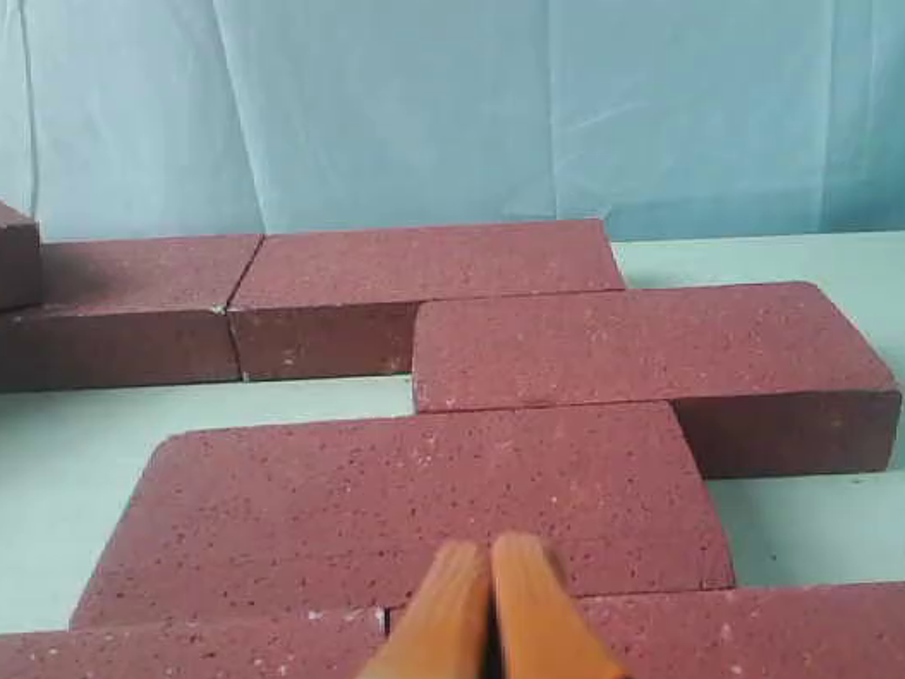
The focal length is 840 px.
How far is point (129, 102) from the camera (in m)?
0.674
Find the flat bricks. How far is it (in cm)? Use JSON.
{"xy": [418, 499], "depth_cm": 34.7}
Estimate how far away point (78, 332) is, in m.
0.506
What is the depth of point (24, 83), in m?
0.669
